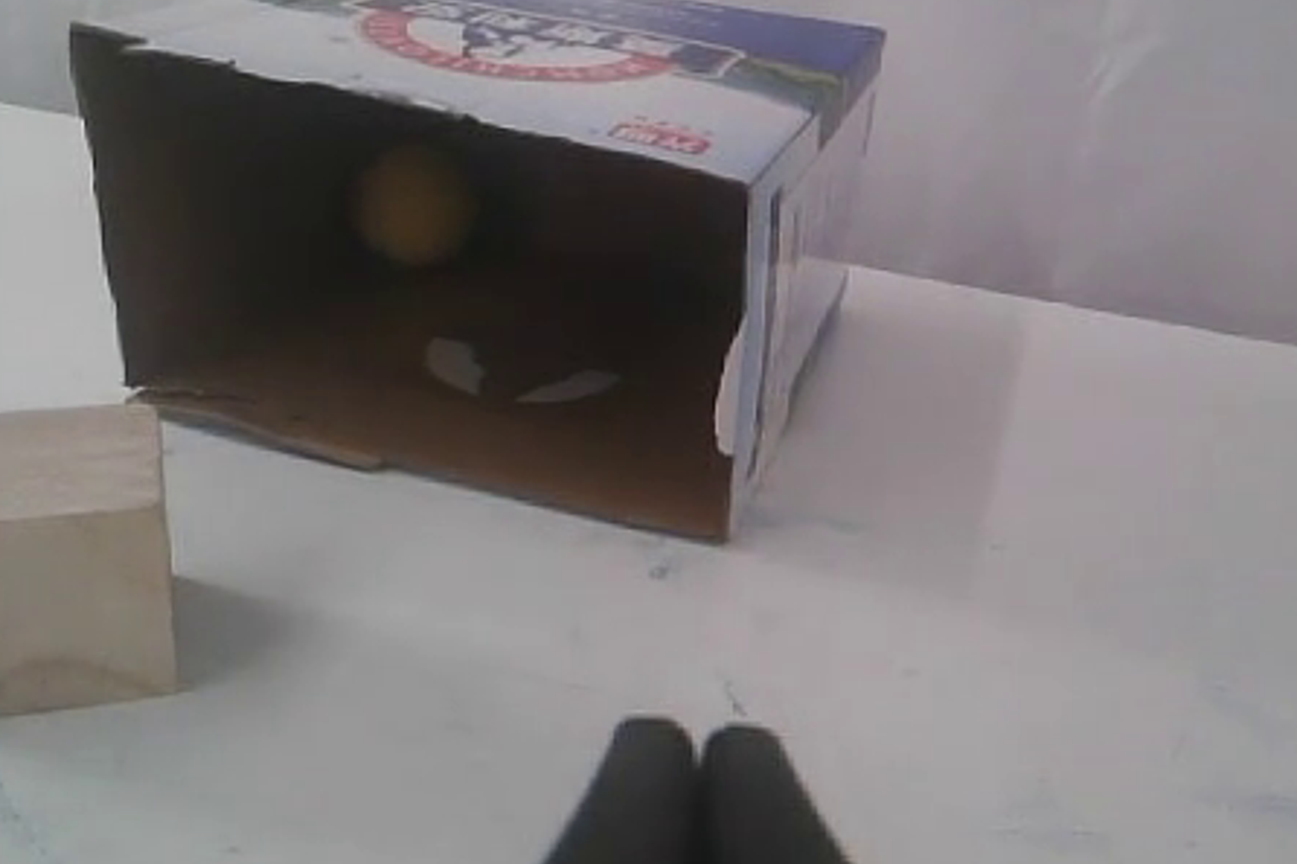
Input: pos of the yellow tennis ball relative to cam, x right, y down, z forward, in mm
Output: [-127, -113, 644]
